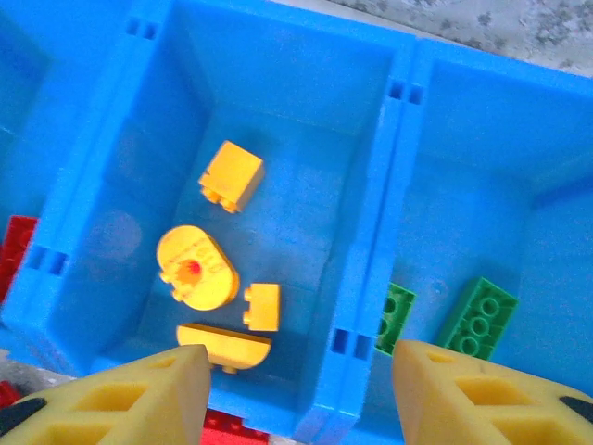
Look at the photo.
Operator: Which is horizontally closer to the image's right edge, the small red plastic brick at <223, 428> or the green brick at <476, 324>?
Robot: the green brick
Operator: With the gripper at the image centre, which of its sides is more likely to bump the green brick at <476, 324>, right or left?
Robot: right
